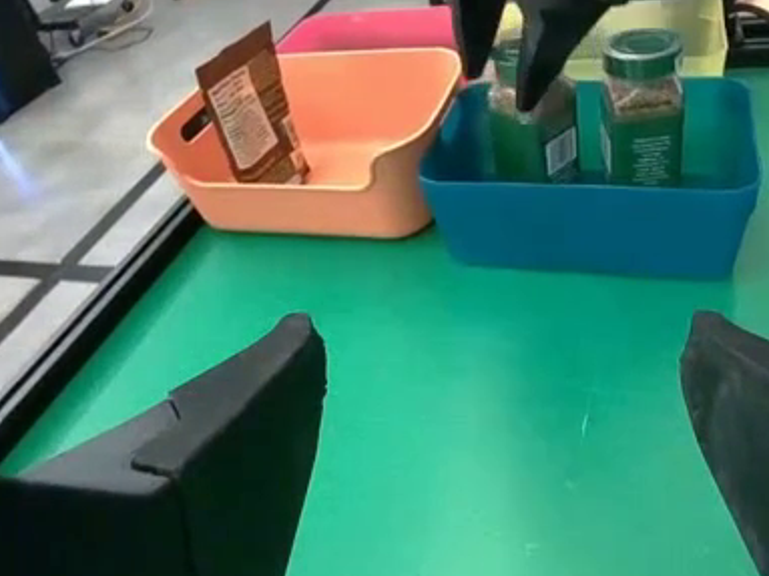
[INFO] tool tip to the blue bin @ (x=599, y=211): 11 inches
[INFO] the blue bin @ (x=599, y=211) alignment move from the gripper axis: 3 inches to the right, 2 inches down
